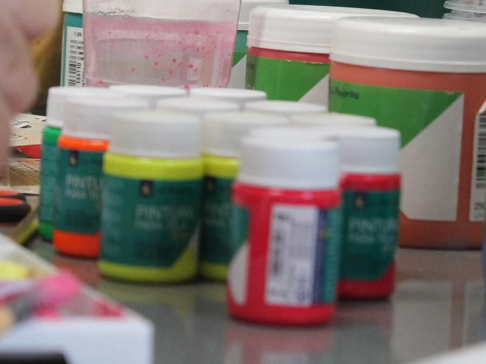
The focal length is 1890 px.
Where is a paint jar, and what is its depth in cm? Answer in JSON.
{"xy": [425, 114], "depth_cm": 75.3}
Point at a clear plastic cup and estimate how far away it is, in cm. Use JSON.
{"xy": [161, 0], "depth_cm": 89.1}
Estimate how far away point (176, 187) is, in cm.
69.2
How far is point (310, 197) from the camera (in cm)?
64.6
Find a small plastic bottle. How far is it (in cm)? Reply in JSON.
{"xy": [286, 229], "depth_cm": 64.6}
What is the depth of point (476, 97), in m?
0.75
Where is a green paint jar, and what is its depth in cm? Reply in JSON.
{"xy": [294, 48], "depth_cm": 82.6}
